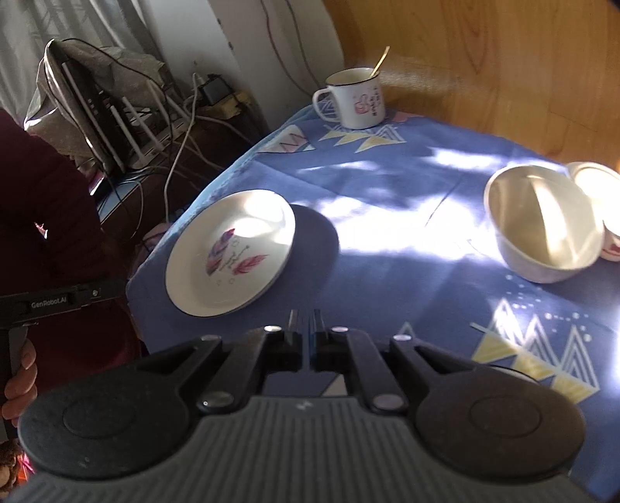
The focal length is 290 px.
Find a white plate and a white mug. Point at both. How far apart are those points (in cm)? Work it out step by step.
White plate: pixel (233, 250), depth ≈ 36.1 cm
White mug: pixel (356, 93), depth ≈ 40.5 cm
Offset across the image ≈ 30.4 cm
Depth offset = 40.5 - 36.1 = 4.4 cm
Distance = √(offset across the image² + depth offset²) = √(30.4² + 4.4²) = 30.7 cm
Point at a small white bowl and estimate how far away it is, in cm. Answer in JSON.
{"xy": [550, 231], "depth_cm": 22.9}
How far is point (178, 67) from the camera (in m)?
0.706
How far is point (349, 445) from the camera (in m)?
0.043
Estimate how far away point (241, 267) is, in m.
0.341
